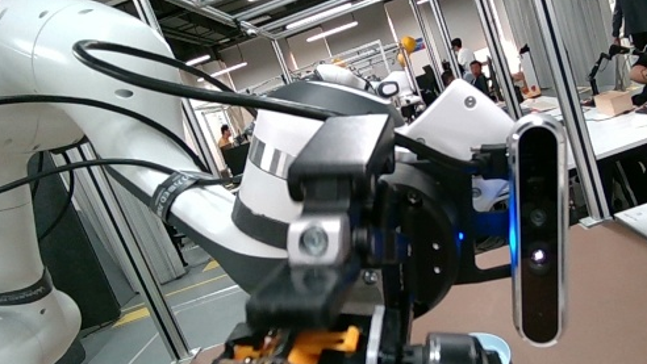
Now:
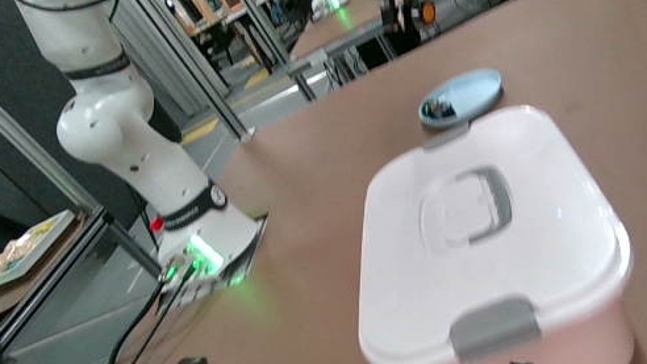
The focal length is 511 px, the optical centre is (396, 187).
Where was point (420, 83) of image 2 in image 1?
hidden
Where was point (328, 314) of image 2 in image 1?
out of view
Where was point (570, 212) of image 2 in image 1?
out of view
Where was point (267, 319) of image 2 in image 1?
out of view
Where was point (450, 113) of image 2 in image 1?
out of view
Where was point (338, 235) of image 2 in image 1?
out of view
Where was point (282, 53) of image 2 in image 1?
hidden
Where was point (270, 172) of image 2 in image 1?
out of view
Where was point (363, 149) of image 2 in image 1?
out of view
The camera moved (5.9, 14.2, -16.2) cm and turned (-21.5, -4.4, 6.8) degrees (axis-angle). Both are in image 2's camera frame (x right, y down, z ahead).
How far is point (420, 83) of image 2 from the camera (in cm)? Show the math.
Match in image 1: hidden, so can't triangulate
Estimated depth ~ 129.0 cm
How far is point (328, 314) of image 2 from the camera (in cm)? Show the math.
Match in image 1: out of view, so can't triangulate
Estimated depth ~ 73.4 cm
